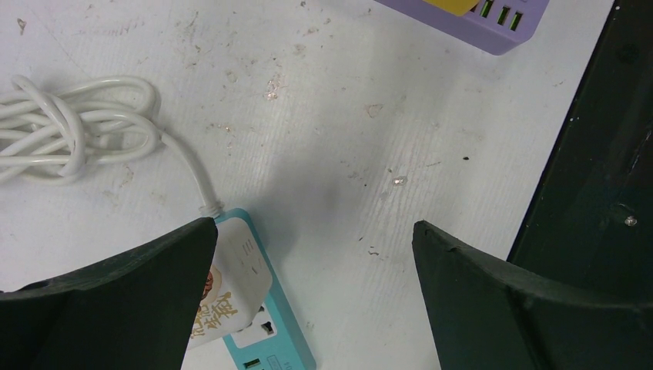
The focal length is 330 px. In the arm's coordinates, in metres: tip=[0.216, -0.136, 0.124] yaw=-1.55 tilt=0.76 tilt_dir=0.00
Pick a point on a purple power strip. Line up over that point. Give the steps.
Purple power strip: at (500, 23)
Where the gripper would land: (317, 191)
Gap right in the image ≈ 0.124 m
Gap up in the image ≈ 0.120 m
Image right, in the arm's axes = (cos(yaw), sin(yaw)) = (cos(-1.55), sin(-1.55)) = (0.021, -1.000)
Image up, in the arm's axes = (-sin(yaw), cos(yaw)) = (1.000, 0.021)
Move = gap right × image right + gap up × image up = 0.124 × (0.021, -1.000) + 0.120 × (1.000, 0.021) = (0.123, -0.121) m
Goal = tip + move = (0.216, -0.136) + (0.123, -0.121) = (0.339, -0.257) m
Distance to move = √(0.123² + (-0.121)²) = 0.173 m
Lined up already (within 0.02 m)? 0.173 ≥ 0.02, so no
